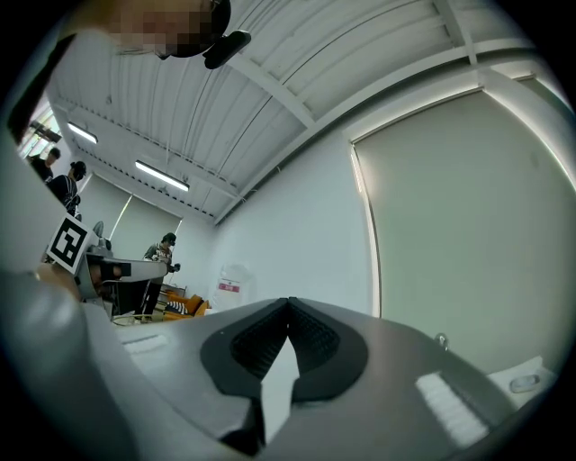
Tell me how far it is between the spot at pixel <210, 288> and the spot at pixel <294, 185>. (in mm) 2465
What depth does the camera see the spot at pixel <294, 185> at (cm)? 139.4
